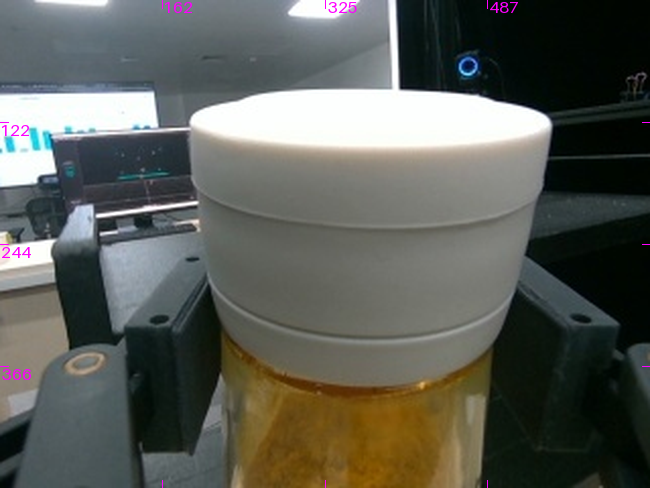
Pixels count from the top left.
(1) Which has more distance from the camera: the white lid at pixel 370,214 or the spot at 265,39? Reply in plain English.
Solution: The spot at 265,39 is further.
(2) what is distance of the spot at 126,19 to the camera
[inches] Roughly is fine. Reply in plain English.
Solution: 143 in from the camera.
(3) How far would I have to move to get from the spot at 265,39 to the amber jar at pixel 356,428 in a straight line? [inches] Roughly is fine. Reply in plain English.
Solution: approx 169 in
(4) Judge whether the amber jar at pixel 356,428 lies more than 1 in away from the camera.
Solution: yes
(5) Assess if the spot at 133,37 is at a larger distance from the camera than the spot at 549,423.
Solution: yes
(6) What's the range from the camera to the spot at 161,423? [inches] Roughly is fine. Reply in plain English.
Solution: I'd estimate 3 in.
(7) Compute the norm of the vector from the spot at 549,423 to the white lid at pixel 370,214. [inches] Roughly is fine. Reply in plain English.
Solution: About 2 in.
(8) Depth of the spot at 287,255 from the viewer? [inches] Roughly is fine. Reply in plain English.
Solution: I'd say 2 in.
